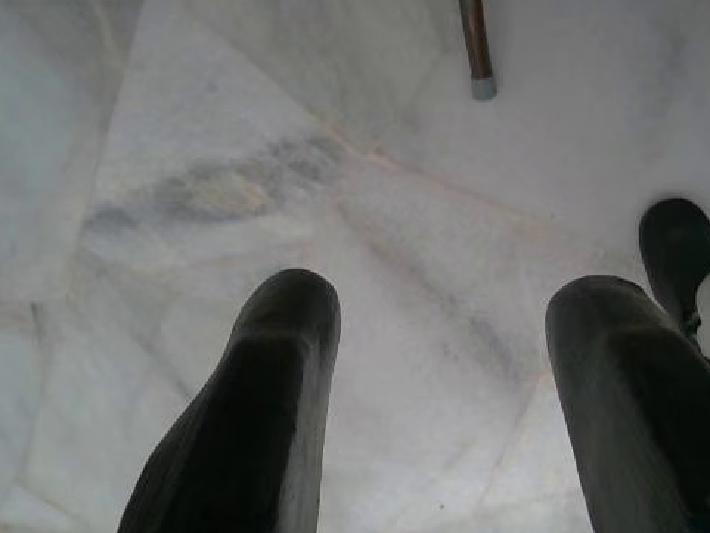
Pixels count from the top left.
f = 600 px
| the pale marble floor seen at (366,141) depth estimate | 664 mm |
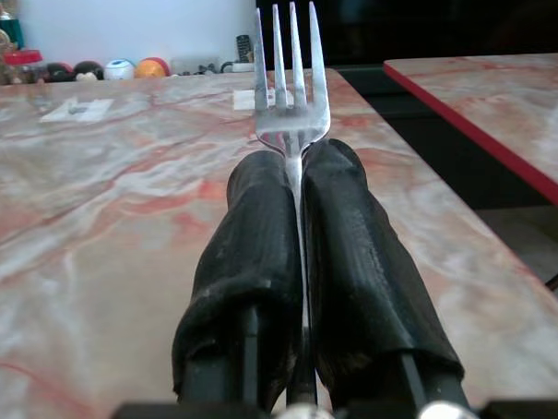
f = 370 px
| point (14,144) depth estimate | 483 mm |
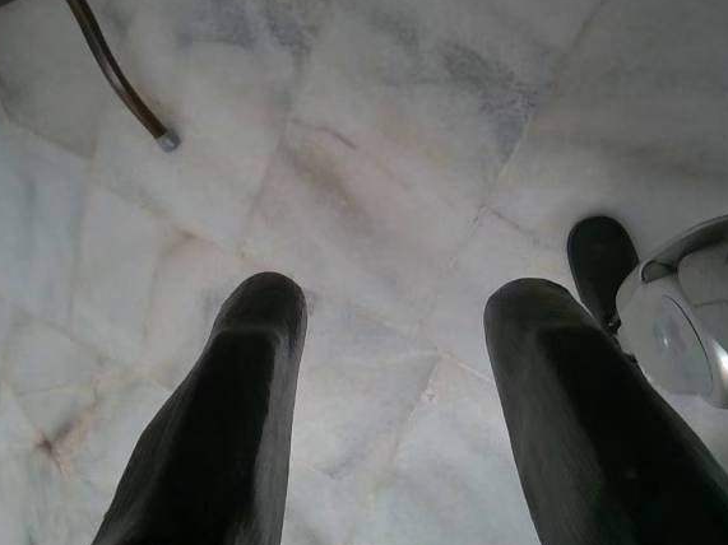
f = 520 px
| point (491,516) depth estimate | 678 mm |
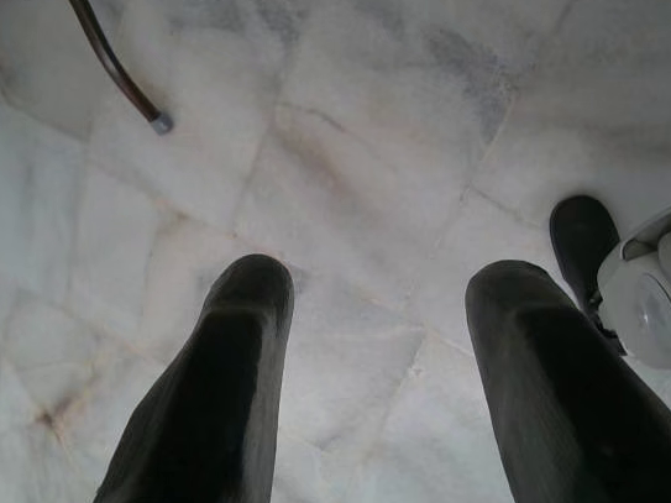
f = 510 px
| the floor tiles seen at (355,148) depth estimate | 655 mm |
